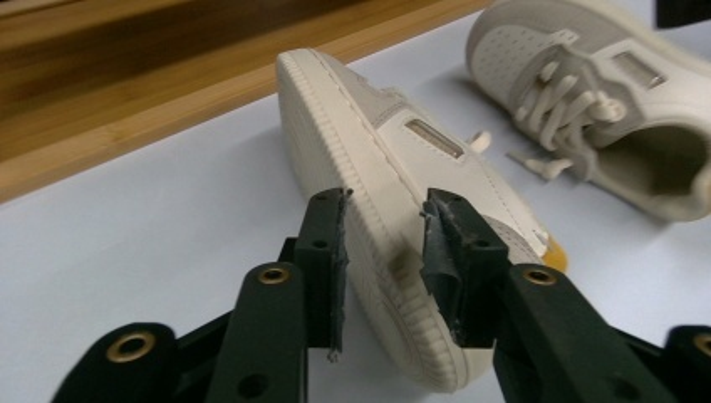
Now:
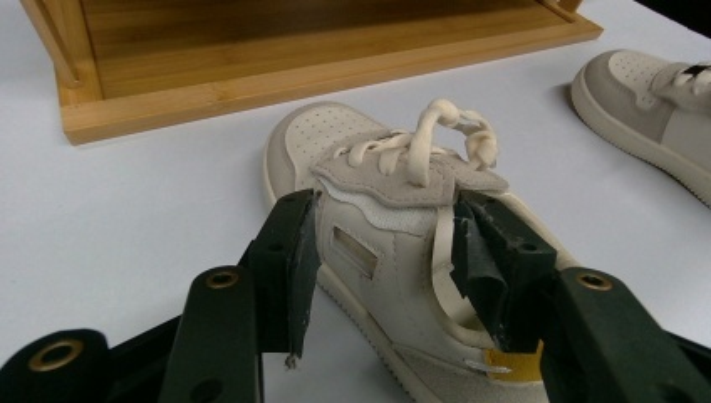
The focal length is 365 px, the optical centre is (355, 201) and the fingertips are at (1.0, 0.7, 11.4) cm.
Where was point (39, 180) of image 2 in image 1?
out of view
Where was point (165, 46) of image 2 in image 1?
[62, 95]
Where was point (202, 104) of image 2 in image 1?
[95, 150]
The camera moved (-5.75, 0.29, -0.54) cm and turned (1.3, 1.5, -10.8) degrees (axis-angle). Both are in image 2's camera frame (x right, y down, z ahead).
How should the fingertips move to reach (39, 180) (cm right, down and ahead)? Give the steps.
Match in image 1: out of view, so can't triangulate
Depth by eye: about 17.1 cm
Right of the camera: about -15.0 cm
Down from the camera: about -1.0 cm
Offset = (right, down, depth) - fingertips = (-15.0, -1.0, 17.1) - (1.0, 0.7, 11.4) = (-16.0, -1.7, 5.7) cm
If I closed now, would that point be between the fingertips? no
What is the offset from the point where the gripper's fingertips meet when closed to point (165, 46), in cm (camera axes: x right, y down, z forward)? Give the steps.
Match in image 1: (62, 95)
Lens distortion: small
Corrected for the turn = (62, 95) rotated by (-1.3, -1.5, 10.8) degrees = (73, 47)
Shift in x = 73 - 165 = -92 px
Pixels from centre = 73 - 355 = -282 px
Depth = (focal length * move right - pixels from centre * move ahead) / shift = (365 * (-5.75) - (-282) * (-0.54)) / (-92) = (-2098.75 - 152.28) / (-92) = -2251.03 / (-92) = 24.5 cm
Right of the camera: about -12.9 cm
Down from the camera: about -10.5 cm
Offset = (right, down, depth) - fingertips = (-12.9, -10.5, 24.5) - (1.0, 0.7, 11.4) = (-13.9, -11.2, 13.1) cm
If I closed now, would that point be between the fingertips? no
